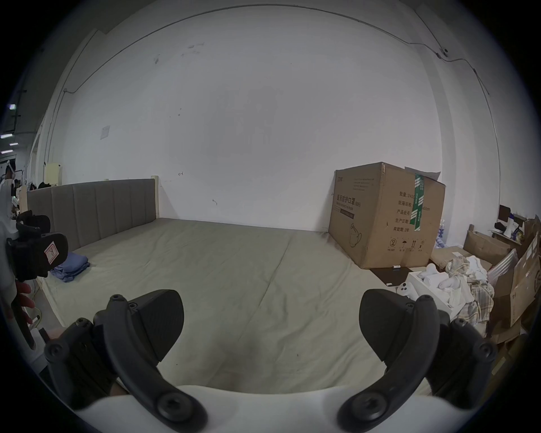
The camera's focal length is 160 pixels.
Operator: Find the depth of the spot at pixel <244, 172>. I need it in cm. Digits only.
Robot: 118
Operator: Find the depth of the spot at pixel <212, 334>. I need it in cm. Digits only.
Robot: 29
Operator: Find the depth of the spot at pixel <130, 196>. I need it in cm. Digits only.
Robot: 87
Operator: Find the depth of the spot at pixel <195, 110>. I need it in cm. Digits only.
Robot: 108
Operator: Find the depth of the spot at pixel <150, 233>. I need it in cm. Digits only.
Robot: 84
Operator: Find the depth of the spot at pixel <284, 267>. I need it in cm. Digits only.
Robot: 64
